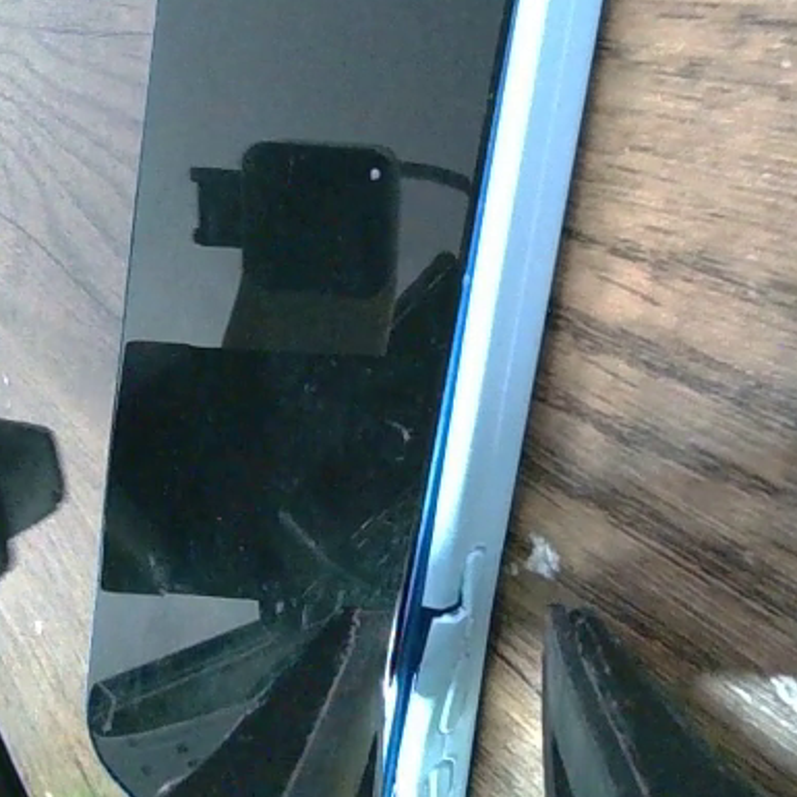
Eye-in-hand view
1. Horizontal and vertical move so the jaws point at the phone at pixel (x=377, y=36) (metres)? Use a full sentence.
The lateral and vertical move bringing the gripper in line with the phone at pixel (x=377, y=36) is 0.011 meters to the left and 0.066 meters up.
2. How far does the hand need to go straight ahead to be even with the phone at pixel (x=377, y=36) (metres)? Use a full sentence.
The remaining forward travel before the fingers are even with the phone at pixel (x=377, y=36) is 0.032 meters.
